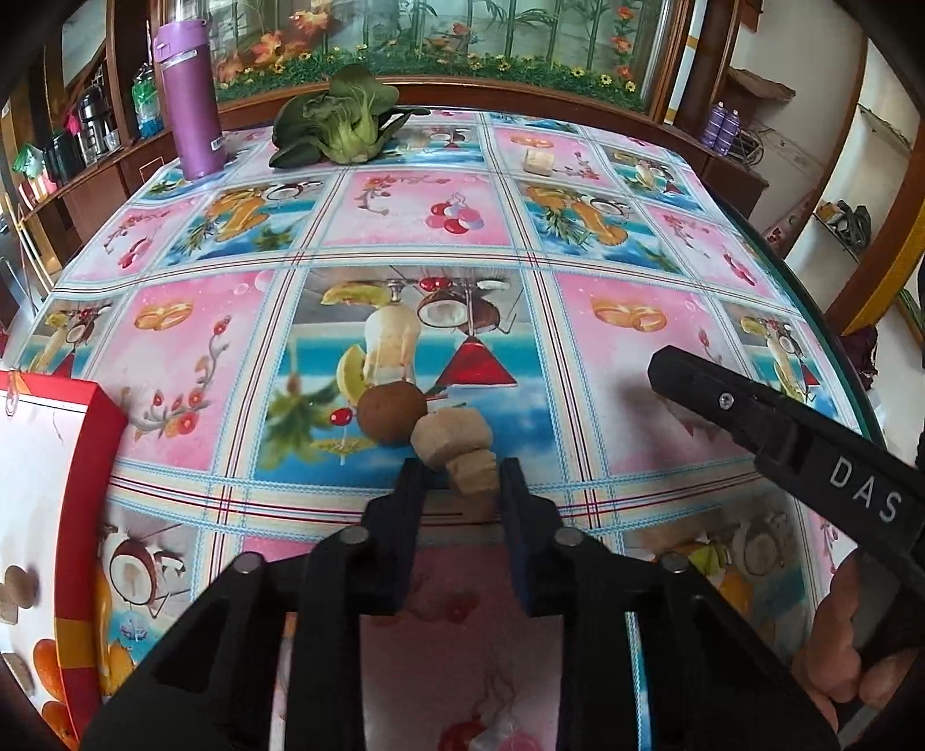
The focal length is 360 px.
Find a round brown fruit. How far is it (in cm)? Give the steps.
Location: (392, 412)
Endpoints: (372, 440), (407, 382)
Span in pixels = sqrt((407 - 372)^2 + (440 - 382)^2) = 68 px
True span ≈ 2.4 cm
Distance from the camera = focal length * true span / span in pixels = 360 * 2.4 / 68 = 12.7 cm
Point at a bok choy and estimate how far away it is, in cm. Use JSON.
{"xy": [341, 127], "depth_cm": 24.6}
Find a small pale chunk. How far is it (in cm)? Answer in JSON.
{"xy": [539, 160], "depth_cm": 28.9}
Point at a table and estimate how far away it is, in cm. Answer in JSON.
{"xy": [440, 231], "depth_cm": 22.0}
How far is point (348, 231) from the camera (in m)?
0.215
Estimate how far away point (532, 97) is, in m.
0.867
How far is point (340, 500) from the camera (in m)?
0.120
